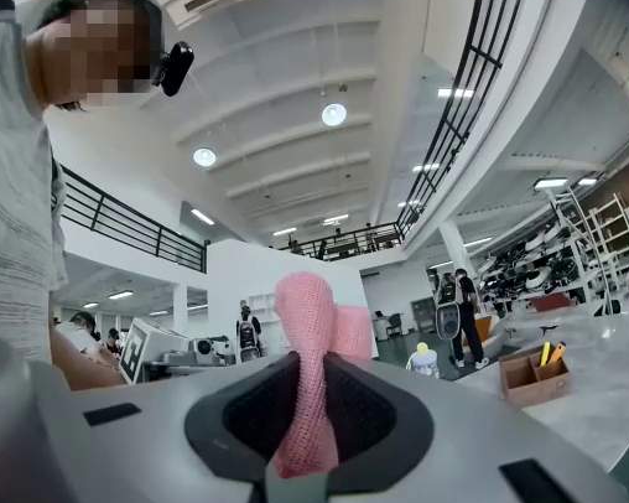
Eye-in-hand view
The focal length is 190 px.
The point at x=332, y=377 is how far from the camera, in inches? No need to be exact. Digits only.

4

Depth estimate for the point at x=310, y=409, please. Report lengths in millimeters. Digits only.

87

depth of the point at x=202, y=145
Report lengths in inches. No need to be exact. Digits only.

173

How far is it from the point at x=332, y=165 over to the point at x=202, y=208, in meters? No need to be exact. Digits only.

4.26

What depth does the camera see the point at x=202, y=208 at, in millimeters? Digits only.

5158

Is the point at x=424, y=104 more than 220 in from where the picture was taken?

nope

